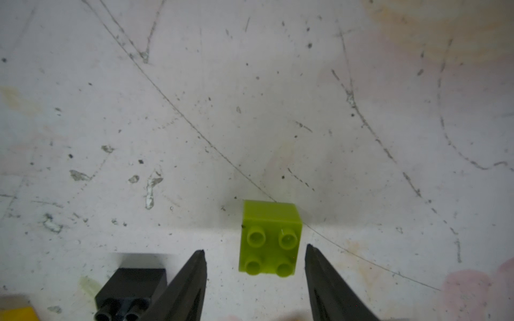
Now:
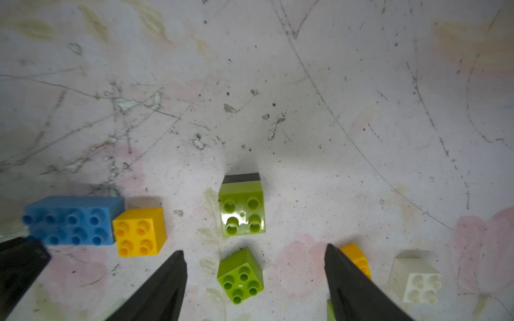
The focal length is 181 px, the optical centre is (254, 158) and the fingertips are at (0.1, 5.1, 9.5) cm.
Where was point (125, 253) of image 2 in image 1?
out of view
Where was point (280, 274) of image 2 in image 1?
out of view
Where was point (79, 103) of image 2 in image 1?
out of view
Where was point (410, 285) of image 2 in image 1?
out of view
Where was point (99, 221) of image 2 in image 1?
out of view
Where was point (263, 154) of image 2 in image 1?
[145, 228]
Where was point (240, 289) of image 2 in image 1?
out of view
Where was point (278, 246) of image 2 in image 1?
out of view
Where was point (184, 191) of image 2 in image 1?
[54, 285]
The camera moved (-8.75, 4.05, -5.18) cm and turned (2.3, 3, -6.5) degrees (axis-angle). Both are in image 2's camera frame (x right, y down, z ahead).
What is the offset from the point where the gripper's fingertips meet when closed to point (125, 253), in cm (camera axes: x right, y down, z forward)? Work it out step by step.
Match in image 1: out of view, so can't triangulate
Depth ≈ 14.8 cm
Right of the camera ≈ -10.6 cm
Down from the camera ≈ 7.3 cm
From the fingertips = (right, down, depth) − fingertips = (-10.6, 7.3, 14.8) − (0.1, 5.1, 9.5) = (-10.7, 2.2, 5.3) cm
Is that point where the fingertips would close? no
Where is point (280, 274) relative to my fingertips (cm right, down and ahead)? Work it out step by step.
Match in image 1: out of view, so can't triangulate
Depth ≈ 18.5 cm
Right of the camera ≈ 2.6 cm
Down from the camera ≈ 11.1 cm
From the fingertips = (right, down, depth) − fingertips = (2.6, 11.1, 18.5) − (0.1, 5.1, 9.5) = (2.5, 6.0, 9.0) cm
Is that point where the fingertips would close? no
